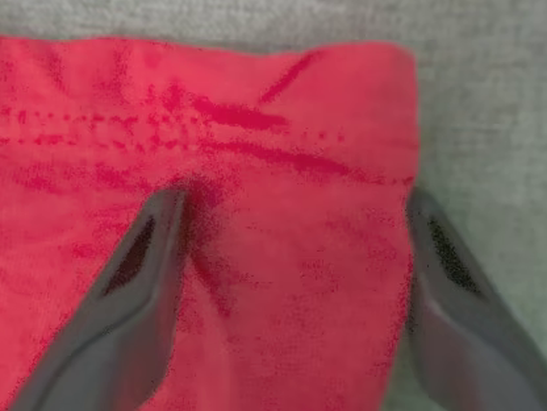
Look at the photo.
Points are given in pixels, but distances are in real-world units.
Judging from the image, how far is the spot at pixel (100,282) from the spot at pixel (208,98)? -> Approximately 3.4 cm.
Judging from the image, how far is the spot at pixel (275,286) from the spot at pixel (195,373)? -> Approximately 1.9 cm.
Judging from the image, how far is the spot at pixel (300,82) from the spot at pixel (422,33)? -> Approximately 2.0 cm.
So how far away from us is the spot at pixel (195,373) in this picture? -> Approximately 10.4 cm.
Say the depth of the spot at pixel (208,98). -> Approximately 10.3 cm.
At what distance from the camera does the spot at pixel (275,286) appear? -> Approximately 10.1 cm.
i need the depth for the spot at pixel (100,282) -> Approximately 8.7 cm.
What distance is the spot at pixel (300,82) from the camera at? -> Approximately 9.9 cm.
